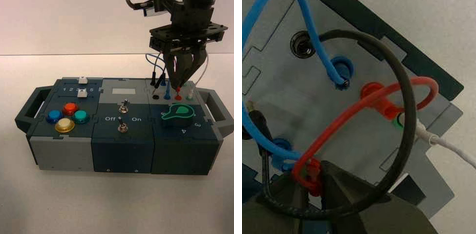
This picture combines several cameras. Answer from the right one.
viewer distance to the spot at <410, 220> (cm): 8.0
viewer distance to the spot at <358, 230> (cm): 7.9
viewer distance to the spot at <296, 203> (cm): 8.7
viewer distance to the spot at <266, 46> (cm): 13.7
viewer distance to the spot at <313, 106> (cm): 15.3
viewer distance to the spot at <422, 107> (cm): 15.9
